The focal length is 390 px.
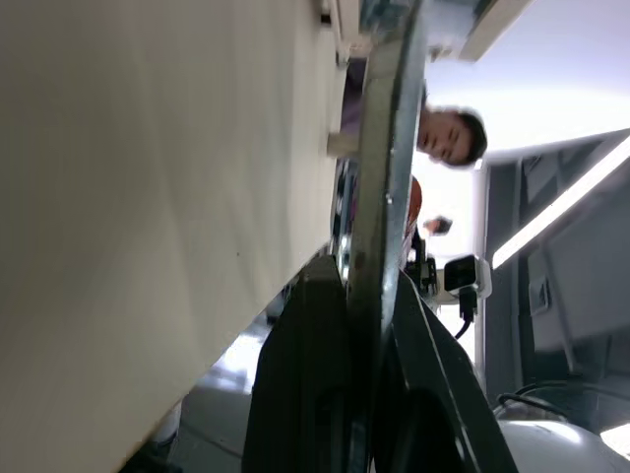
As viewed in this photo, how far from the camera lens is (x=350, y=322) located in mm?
64

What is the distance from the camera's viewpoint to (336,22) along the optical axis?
31.3cm

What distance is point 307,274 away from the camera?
0.251 feet

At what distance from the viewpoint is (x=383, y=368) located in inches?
2.41

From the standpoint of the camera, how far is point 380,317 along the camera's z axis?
0.060 meters

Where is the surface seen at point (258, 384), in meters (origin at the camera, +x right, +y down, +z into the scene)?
(-0.009, 0.022, 0.059)

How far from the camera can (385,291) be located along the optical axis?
0.197ft

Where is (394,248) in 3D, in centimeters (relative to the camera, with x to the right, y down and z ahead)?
(1.2, 0.2, 6.0)

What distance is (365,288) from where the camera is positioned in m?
0.061

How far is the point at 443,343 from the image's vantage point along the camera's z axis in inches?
2.48

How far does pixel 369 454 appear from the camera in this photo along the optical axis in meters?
0.064
